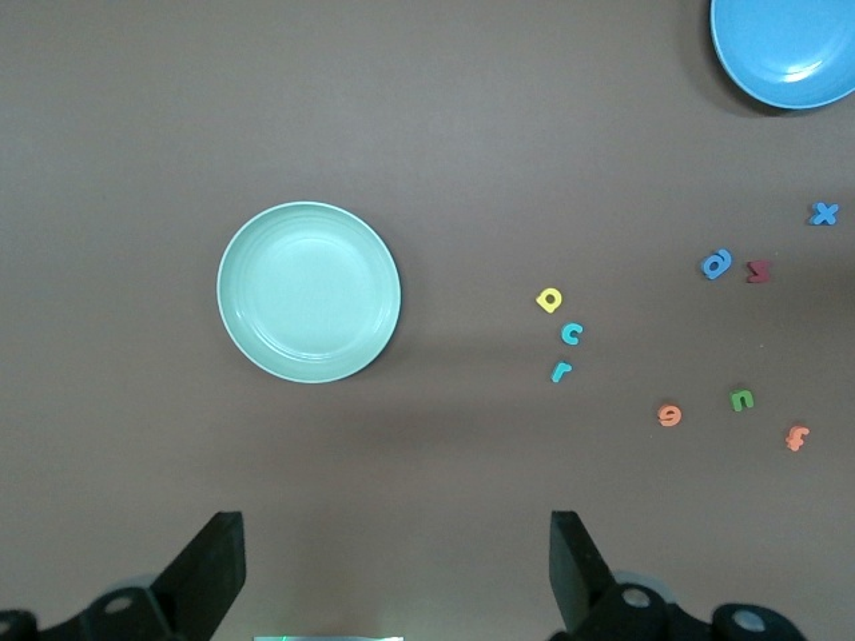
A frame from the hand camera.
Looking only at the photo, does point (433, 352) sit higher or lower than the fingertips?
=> Higher.
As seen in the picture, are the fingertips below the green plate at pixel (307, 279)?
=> Yes.
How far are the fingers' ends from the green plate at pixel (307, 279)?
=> About 17.5 inches.
